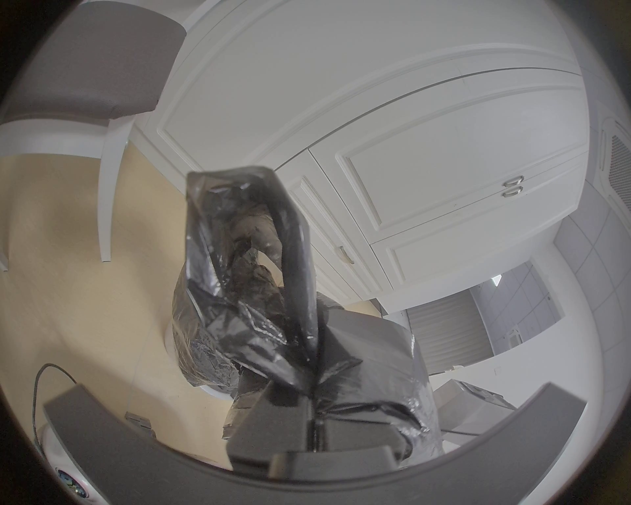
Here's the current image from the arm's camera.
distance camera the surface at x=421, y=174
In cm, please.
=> Close to 40.6 cm.
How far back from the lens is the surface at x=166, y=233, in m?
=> It's about 0.420 m away.
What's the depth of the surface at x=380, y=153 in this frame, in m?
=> Close to 0.381 m.
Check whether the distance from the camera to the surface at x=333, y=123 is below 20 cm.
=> No.
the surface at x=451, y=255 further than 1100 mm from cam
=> No.
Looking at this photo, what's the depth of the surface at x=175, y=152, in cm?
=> It's about 37.9 cm away.
